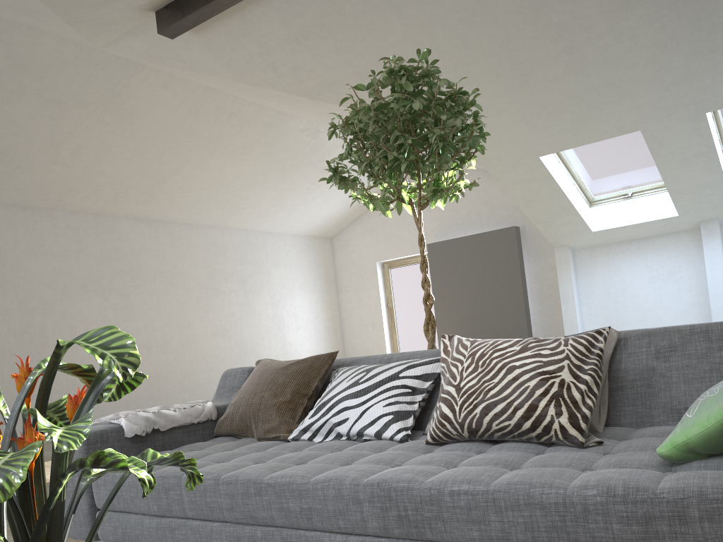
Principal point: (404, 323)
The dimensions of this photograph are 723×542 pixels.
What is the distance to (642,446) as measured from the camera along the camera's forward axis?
1.56 metres

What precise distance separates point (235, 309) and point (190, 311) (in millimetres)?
864

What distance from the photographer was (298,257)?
11.2m

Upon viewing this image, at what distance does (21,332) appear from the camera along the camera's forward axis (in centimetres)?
716

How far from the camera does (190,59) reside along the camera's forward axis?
19.0 ft

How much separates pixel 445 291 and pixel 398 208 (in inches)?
292

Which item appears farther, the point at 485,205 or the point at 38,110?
the point at 485,205

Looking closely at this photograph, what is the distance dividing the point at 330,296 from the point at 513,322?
12.4ft

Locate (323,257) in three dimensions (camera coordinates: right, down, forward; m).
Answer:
(-1.53, -1.24, 11.83)

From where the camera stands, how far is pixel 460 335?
10.3 metres

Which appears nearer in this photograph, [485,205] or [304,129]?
[304,129]

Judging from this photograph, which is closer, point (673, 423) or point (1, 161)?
point (673, 423)

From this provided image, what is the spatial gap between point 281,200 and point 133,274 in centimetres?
256

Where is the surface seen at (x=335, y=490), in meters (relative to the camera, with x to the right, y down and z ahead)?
(-0.18, 0.43, 1.61)

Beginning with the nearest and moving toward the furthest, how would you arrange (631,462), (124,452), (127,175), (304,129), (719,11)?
(631,462) → (124,452) → (719,11) → (127,175) → (304,129)

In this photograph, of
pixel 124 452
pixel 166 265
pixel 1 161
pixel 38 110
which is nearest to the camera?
pixel 124 452

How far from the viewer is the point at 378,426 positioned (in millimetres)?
2101

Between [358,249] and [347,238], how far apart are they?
13.7 inches

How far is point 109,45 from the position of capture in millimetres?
5699

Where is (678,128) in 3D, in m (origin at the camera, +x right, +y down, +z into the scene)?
(2.66, -1.89, 6.08)

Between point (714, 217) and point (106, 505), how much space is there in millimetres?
8043

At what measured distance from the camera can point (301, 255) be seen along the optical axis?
445 inches

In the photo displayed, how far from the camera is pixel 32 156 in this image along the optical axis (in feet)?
21.8
